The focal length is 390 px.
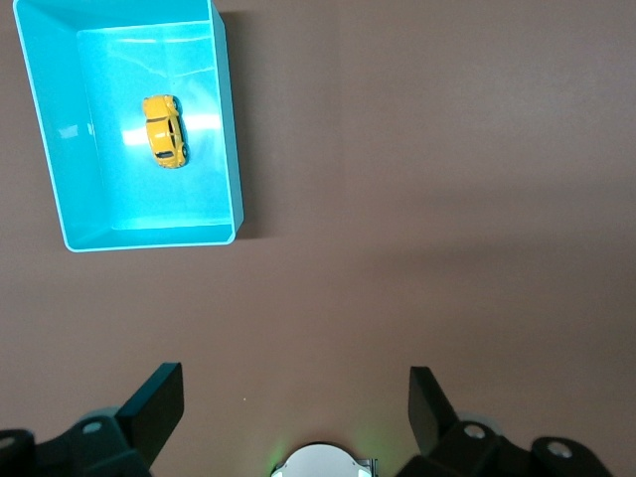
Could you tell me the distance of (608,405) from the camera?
69.6 centimetres

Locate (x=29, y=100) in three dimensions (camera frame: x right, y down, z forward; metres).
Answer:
(-0.445, -0.216, 0.582)

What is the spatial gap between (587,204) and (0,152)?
0.93 meters

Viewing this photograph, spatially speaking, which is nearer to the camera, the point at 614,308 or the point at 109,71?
the point at 109,71

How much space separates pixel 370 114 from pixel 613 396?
0.66 m

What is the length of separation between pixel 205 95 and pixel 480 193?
45.0 centimetres

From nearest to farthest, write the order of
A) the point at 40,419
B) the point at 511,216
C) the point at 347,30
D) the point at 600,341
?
1. the point at 347,30
2. the point at 511,216
3. the point at 600,341
4. the point at 40,419

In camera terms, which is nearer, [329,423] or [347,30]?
[347,30]

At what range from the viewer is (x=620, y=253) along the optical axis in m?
0.62

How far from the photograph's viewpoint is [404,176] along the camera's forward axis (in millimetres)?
600

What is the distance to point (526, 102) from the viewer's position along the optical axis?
22.43 inches

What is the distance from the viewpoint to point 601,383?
68.5 centimetres

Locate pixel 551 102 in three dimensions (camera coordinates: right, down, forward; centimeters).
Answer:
(34.3, -20.9, 56.9)

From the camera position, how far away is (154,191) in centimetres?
61.4

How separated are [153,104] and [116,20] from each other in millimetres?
122

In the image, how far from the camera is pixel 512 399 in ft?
2.28

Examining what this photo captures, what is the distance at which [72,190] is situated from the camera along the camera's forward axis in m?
0.54
